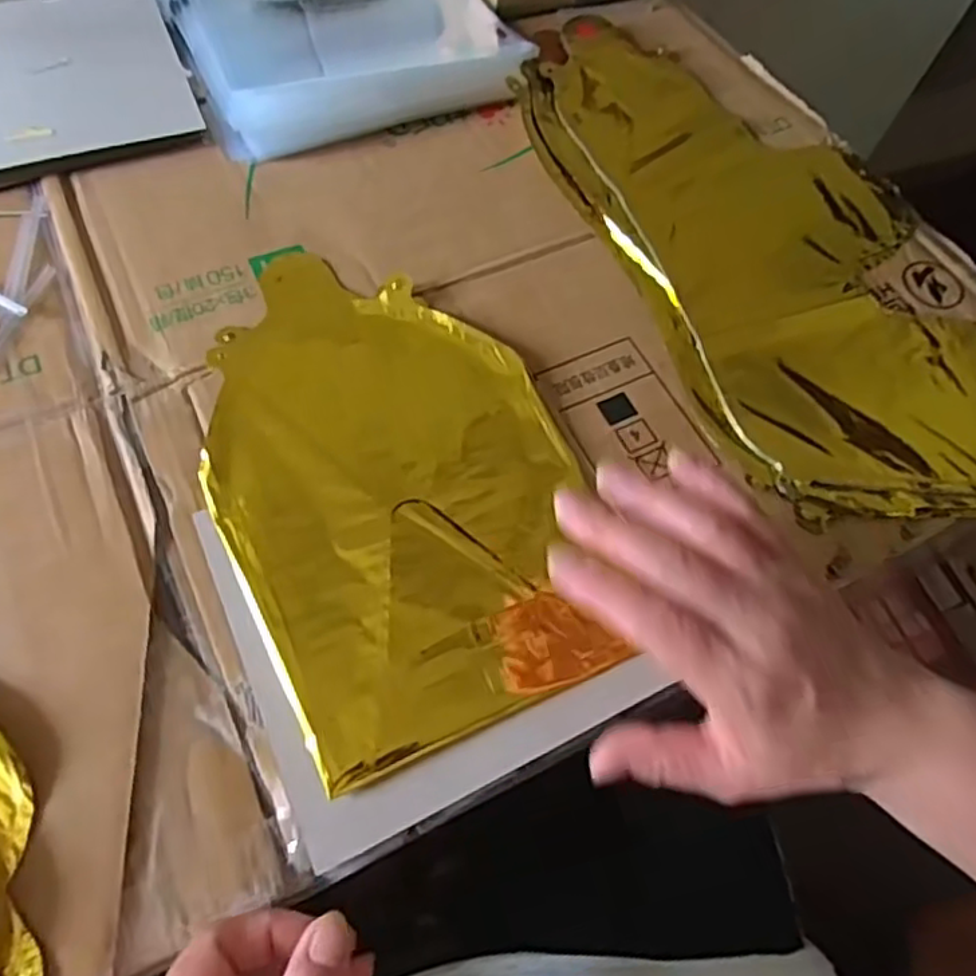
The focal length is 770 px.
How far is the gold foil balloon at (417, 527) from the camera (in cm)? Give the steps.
Edge pixels: (283, 252), (485, 729)
Physical size ≈ 26.0 cm
Size in the image = √((485 − 283)² + (729 − 252)²) = 518 px
Distance = focal length × physical size ÷ size in the image = 770 × 26.0 ÷ 518 = 38.6 cm
